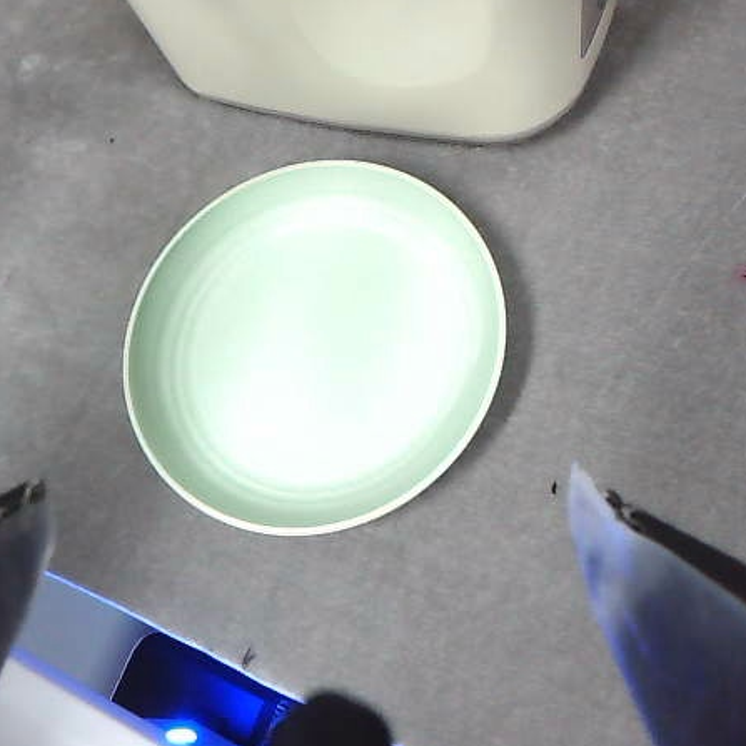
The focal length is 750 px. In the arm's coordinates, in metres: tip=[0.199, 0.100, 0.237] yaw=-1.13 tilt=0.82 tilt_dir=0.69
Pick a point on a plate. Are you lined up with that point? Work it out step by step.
Plate: at (312, 341)
Where the gripper would land, going straight down: (444, 615)
Offset right in the image ≈ -0.059 m
Offset up in the image ≈ 0.136 m
Image right, in the arm's axes = (cos(yaw), sin(yaw)) = (cos(-1.13), sin(-1.13)) = (0.427, -0.904)
Image up, in the arm's axes = (-sin(yaw), cos(yaw)) = (0.904, 0.427)
Move = offset right * image right + offset up * image up = -0.059 * (0.427, -0.904) + 0.136 * (0.904, 0.427) = (0.098, 0.111) m
Goal = tip + move = (0.199, 0.100) + (0.098, 0.111) = (0.297, 0.211) m
Length of the move = sqrt(0.098^2 + 0.111^2) = 0.148 m
Lined up (within 0.02 m)? 0.148 >= 0.02, so no
